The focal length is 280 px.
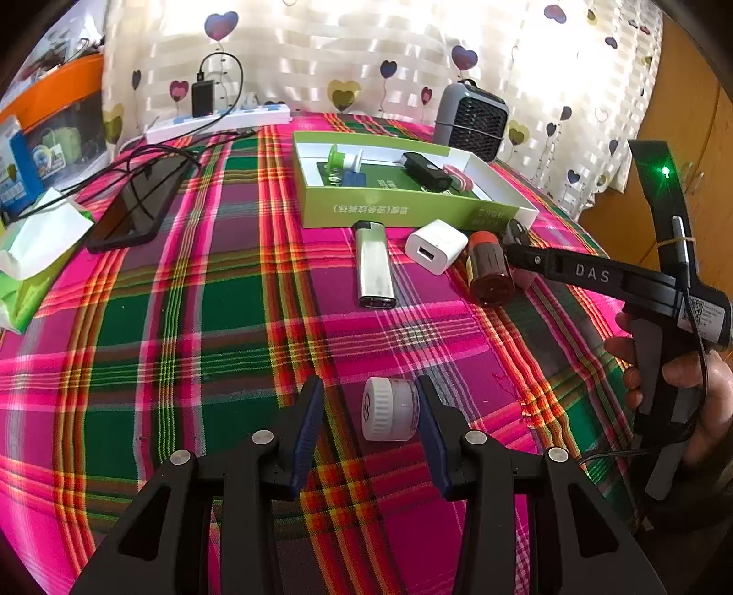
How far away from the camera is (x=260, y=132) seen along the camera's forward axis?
1.128 ft

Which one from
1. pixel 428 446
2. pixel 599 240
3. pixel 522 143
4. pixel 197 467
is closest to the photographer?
pixel 197 467

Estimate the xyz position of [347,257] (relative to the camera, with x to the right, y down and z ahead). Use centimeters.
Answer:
(-1.2, -3.6, 18.8)

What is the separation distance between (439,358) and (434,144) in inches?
11.39

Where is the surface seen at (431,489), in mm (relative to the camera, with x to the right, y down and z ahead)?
(29, 79, 105)

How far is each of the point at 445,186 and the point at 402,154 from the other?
0.260ft

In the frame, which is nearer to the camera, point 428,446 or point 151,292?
point 428,446

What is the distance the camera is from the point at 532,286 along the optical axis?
0.706ft

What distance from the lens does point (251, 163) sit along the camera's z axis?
26.3cm

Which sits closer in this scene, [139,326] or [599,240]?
[139,326]

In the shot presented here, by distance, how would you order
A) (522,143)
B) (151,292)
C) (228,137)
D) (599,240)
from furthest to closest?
1. (599,240)
2. (522,143)
3. (228,137)
4. (151,292)

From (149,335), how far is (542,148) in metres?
0.928

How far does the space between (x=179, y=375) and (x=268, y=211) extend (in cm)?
14.6

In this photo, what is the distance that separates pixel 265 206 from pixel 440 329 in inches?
6.64

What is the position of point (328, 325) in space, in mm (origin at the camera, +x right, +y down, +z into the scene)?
(-20, 8, 151)

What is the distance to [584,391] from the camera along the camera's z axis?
0.504 feet

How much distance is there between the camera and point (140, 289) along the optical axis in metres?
0.139

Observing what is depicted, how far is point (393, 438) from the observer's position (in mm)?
109

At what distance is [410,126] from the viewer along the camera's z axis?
521mm

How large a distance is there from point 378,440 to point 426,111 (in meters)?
0.681

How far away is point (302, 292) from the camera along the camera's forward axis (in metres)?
0.162

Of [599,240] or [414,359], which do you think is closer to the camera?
[414,359]

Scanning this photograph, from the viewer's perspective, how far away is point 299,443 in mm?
74
